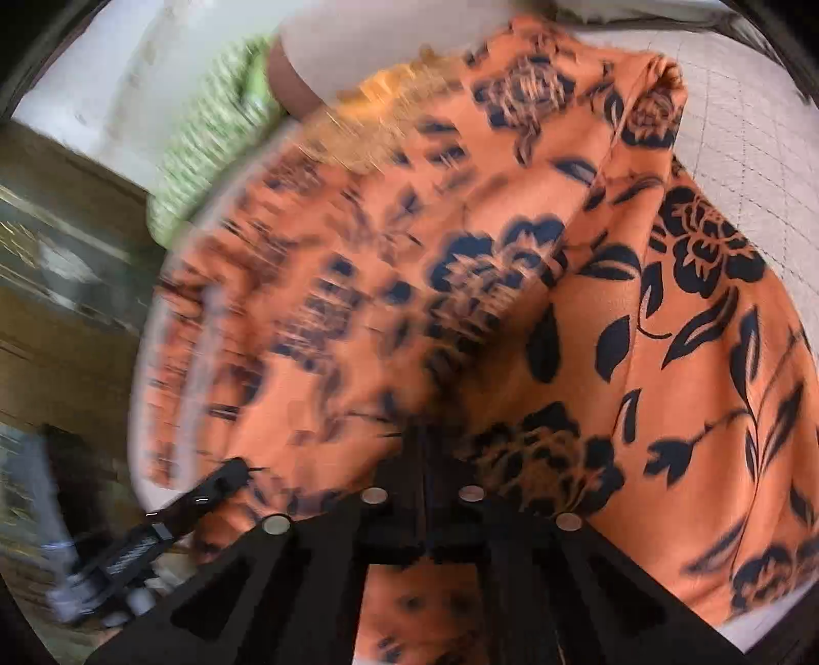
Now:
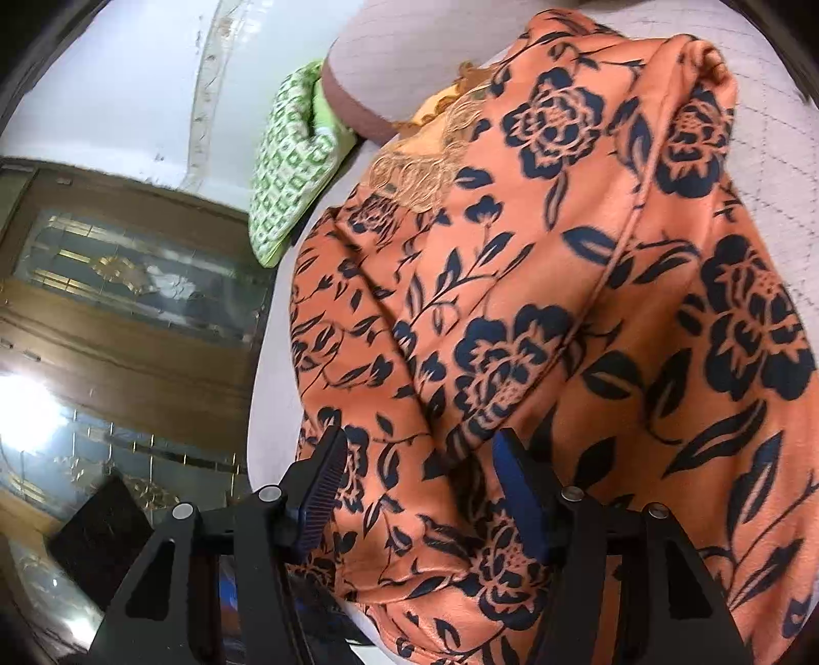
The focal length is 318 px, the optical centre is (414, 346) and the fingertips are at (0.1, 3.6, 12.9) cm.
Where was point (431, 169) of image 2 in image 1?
[378, 127]
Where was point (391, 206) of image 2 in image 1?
[321, 168]
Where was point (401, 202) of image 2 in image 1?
[335, 162]
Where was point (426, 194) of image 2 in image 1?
[370, 148]
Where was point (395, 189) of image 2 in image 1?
[330, 151]
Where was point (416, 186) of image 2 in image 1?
[356, 147]
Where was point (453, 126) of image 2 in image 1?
[409, 92]
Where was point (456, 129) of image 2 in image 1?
[412, 94]
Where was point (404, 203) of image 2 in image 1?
[340, 162]
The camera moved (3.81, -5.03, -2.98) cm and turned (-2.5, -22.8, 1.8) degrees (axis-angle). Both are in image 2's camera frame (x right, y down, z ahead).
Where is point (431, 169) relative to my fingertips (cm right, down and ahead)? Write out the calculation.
In image 1: (378, 127)
Lens distortion: too large to triangulate
Depth by eye ≈ 26.3 cm
Right of the camera ≈ 1.5 cm
Down from the camera ≈ -16.6 cm
From the fingertips = (right, down, depth) − fingertips = (1.5, -16.6, 26.3) − (0.1, 3.6, 12.9) = (1.4, -20.2, 13.4) cm
Between the fingers? no
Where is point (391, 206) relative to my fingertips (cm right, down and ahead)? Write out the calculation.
In image 1: (321, 168)
Lens distortion: too large to triangulate
Depth by eye ≈ 30.8 cm
Right of the camera ≈ -2.5 cm
Down from the camera ≈ -14.7 cm
From the fingertips = (right, down, depth) − fingertips = (-2.5, -14.7, 30.8) − (0.1, 3.6, 12.9) = (-2.6, -18.3, 17.9) cm
Between the fingers? no
